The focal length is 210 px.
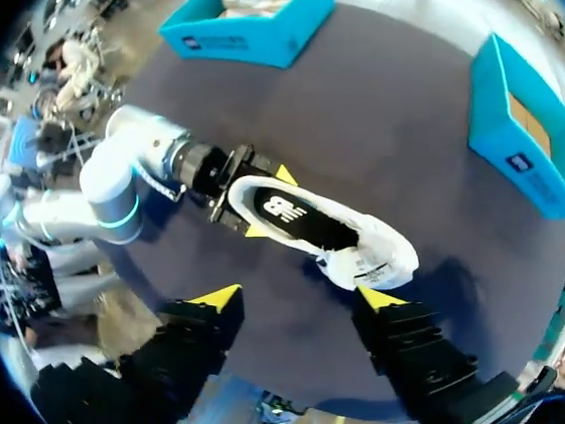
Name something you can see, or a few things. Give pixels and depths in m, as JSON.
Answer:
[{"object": "shoe", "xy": [315, 227], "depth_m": 0.305}]

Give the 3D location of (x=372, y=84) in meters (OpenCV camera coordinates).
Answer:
(0.173, -0.255, 0.337)

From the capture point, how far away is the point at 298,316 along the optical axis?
0.339 meters

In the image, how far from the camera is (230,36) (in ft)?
1.043

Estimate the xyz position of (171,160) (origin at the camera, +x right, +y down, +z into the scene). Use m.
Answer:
(-0.173, -0.078, 0.290)

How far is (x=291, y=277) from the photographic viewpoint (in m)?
0.346

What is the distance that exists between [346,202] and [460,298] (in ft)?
0.992

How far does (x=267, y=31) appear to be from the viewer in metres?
0.278

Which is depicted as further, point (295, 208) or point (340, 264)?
point (295, 208)

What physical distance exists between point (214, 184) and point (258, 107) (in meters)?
0.198

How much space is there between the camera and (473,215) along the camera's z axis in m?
0.278

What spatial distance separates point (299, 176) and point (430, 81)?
0.366 metres

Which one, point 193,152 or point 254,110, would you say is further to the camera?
point 254,110

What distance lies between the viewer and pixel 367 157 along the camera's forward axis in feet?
1.092

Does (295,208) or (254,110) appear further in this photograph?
(254,110)

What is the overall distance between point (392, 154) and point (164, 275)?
0.520 meters

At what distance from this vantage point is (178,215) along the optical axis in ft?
1.328

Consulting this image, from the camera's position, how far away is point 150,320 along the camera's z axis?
134.2 cm
